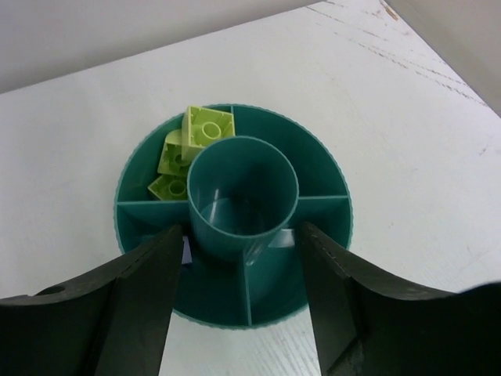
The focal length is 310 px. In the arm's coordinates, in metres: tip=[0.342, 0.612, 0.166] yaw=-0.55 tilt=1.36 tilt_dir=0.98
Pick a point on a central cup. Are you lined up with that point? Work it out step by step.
Central cup: at (243, 180)
Where the gripper would land if it went straight down: (234, 247)
Gap right in the image ~ 0.010 m
Gap up in the image ~ 0.065 m
Image right, in the arm's axes = (cos(yaw), sin(yaw)) = (cos(-0.55), sin(-0.55)) = (0.853, -0.523)
Image up, in the arm's axes = (-sin(yaw), cos(yaw)) = (0.523, 0.853)
Move = gap right * image right + gap up * image up = 0.010 * (0.853, -0.523) + 0.065 * (0.523, 0.853) = (0.043, 0.050) m
Target = tip + move = (0.342, 0.612) + (0.043, 0.050) = (0.385, 0.662) m
Distance to move = sqrt(0.043**2 + 0.050**2) = 0.066 m
Lined up (within 0.02 m)? 0.066 >= 0.02, so no
